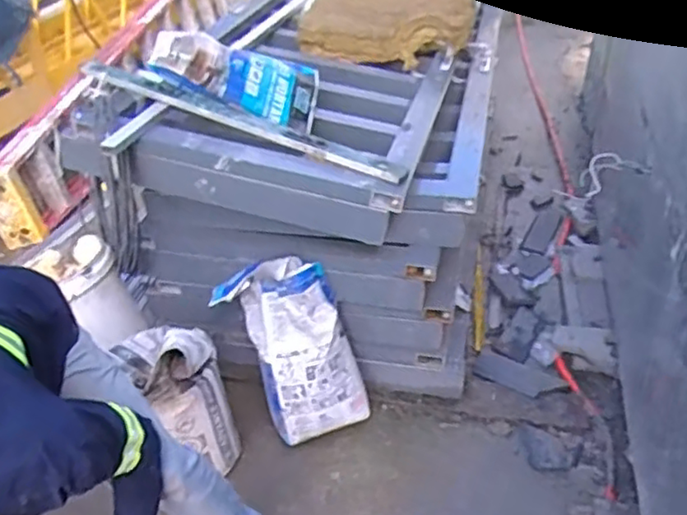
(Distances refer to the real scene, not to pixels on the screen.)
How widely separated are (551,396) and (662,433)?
0.44m

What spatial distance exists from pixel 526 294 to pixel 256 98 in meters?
1.10

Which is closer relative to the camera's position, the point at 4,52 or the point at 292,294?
the point at 292,294

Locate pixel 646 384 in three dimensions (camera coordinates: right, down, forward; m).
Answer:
(0.718, 0.302, 1.605)

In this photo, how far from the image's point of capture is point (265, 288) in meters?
1.67

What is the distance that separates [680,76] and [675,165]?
194 millimetres

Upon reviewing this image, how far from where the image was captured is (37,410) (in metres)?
0.81

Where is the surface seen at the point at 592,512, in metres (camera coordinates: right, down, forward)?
(0.561, 0.577, 1.516)

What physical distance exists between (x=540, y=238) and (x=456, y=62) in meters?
0.71

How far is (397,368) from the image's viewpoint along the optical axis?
183.2 centimetres

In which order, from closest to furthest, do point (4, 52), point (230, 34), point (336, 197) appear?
1. point (336, 197)
2. point (230, 34)
3. point (4, 52)

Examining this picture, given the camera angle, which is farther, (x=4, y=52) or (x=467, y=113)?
(x=4, y=52)

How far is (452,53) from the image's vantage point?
212.5cm

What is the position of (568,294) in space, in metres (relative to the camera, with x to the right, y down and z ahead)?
(0.703, 0.118, 2.105)

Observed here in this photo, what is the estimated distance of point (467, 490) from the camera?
1.63 meters

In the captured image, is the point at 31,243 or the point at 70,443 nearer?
the point at 70,443

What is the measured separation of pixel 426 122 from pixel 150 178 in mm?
737

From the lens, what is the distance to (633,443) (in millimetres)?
1613

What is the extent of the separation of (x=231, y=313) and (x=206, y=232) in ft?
0.85

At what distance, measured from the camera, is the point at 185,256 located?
1788mm

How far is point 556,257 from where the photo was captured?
2289 mm

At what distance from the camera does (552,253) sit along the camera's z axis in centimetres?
232.3

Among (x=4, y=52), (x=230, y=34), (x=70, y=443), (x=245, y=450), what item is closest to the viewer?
(x=70, y=443)
